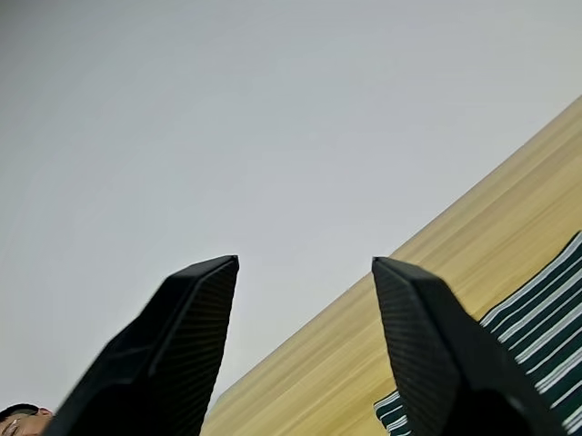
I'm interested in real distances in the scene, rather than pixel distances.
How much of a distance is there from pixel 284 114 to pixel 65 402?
0.729 meters

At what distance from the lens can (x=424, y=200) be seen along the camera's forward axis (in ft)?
2.329

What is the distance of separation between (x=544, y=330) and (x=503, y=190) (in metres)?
0.435

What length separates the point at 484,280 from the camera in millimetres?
373

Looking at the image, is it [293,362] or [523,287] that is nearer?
[523,287]

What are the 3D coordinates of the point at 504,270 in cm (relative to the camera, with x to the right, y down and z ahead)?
(27.2, 4.6, 36.3)

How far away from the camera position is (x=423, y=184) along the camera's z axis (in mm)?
705

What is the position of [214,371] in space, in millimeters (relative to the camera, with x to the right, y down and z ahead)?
(-24, 40, 80)

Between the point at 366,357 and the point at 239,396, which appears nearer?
the point at 366,357

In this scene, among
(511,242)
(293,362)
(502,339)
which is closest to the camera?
(502,339)

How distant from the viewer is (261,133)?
710 millimetres

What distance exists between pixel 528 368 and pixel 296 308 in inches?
23.01

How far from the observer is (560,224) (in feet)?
1.174

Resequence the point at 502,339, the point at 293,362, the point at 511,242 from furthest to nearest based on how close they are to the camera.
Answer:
the point at 293,362 → the point at 511,242 → the point at 502,339

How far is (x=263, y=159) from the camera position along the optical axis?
721 mm

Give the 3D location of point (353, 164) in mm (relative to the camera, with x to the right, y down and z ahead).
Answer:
(145, -182, 712)

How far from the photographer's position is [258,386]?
0.609 m

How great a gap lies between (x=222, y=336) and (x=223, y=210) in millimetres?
695

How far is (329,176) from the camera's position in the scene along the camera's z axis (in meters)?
0.722

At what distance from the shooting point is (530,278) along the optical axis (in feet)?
1.047

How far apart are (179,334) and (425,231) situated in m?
0.745

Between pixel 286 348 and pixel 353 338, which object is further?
pixel 286 348

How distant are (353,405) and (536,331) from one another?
0.716 ft
